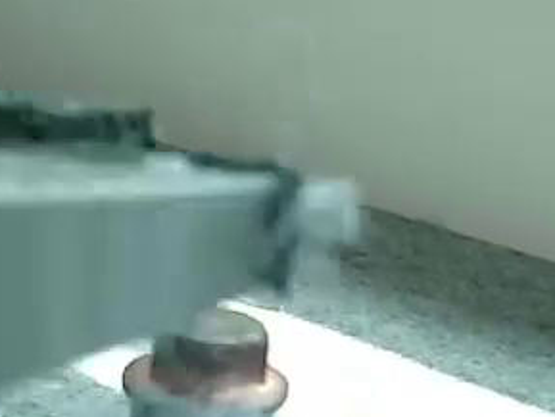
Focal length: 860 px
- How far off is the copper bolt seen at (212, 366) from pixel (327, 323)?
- roughly 0.300 m
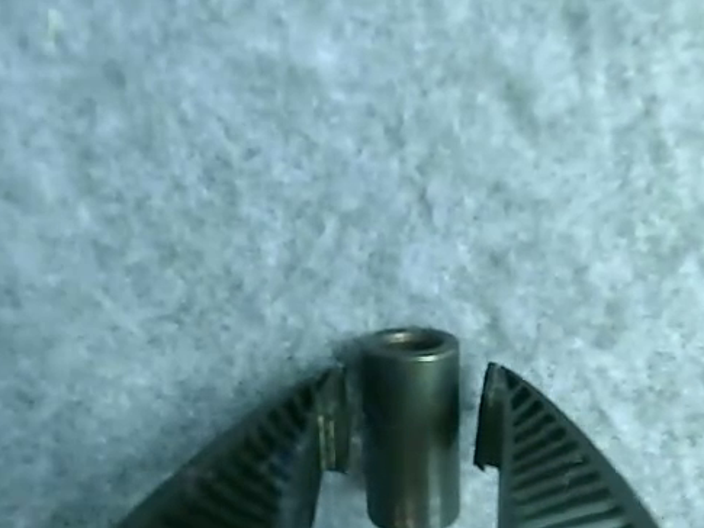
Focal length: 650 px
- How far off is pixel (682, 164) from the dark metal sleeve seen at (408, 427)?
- roughly 0.070 m
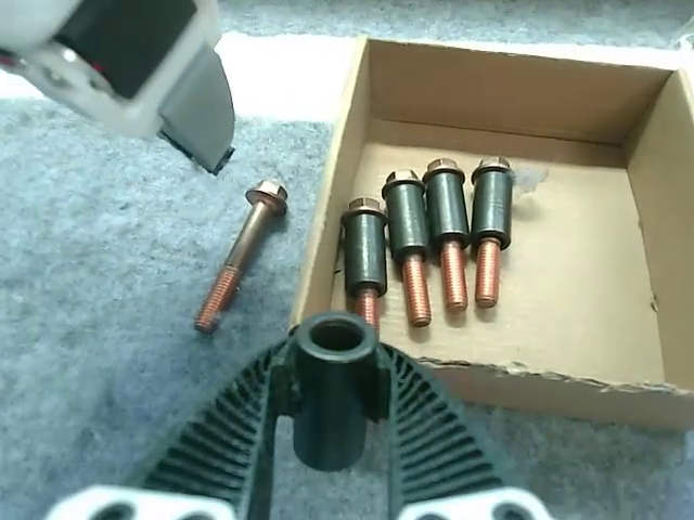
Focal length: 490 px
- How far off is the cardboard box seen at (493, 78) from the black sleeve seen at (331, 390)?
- roughly 0.188 m
